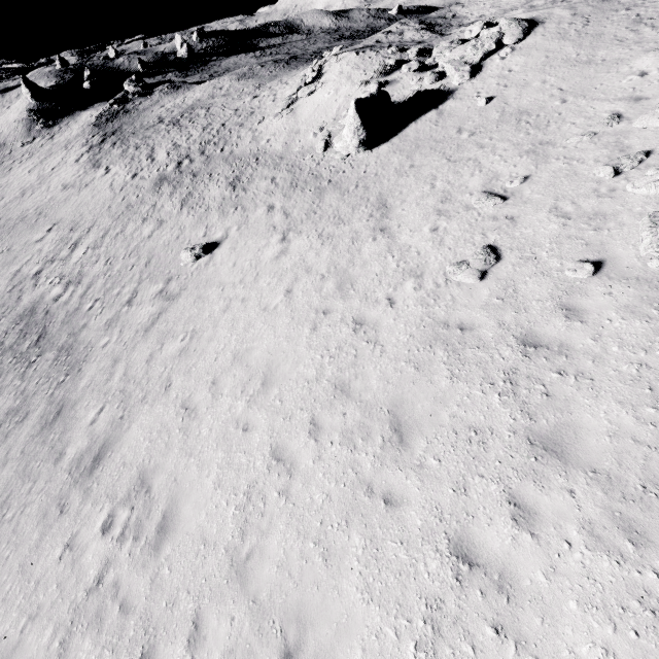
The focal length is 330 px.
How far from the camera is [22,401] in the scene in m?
14.3

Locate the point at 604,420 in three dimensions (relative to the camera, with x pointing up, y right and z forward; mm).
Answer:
(-1468, 4438, 5309)

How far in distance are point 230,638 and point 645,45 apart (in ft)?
72.6

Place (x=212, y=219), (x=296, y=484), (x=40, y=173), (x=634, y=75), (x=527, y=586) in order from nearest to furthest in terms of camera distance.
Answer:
(x=527, y=586), (x=296, y=484), (x=634, y=75), (x=212, y=219), (x=40, y=173)

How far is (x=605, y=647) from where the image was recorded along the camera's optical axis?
384 cm

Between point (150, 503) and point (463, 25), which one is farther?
point (463, 25)

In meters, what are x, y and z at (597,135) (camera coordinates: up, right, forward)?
(6.05, 8.36, 10.27)

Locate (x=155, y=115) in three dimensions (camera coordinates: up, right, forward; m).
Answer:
(25.45, -20.67, 39.25)

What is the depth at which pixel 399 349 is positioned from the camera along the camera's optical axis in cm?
814

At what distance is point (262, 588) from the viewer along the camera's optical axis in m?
5.94

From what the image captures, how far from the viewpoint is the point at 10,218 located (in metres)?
28.2

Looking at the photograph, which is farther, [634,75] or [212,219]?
[212,219]

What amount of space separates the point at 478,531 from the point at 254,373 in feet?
22.5

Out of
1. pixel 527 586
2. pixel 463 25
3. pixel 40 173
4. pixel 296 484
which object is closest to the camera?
pixel 527 586

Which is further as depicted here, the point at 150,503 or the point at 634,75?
the point at 634,75

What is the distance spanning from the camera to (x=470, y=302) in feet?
26.8

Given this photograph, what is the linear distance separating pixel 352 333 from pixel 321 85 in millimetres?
22228

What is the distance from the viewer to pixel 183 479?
328 inches

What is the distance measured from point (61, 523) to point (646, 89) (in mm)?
22164

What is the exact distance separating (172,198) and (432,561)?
24.9 meters

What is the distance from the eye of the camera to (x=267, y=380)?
9453 mm

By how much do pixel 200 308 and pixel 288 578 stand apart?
1065cm

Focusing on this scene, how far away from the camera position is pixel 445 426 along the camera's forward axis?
252 inches
